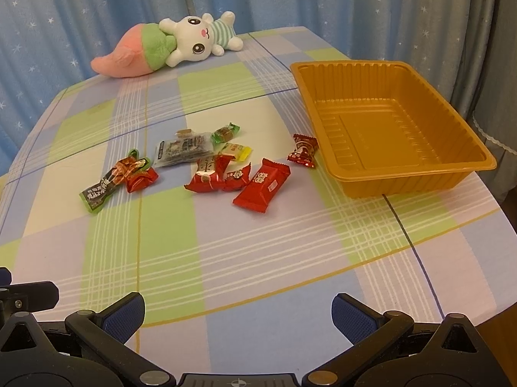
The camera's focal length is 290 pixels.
The breadth of the large red packet located at (254, 198) is about 31 millimeters.
Going straight from the orange tray located at (387, 134) to the large red packet located at (254, 198) covers 233 millimeters.
Judging from the image, the large red packet located at (254, 198) is about 64 millimeters long.
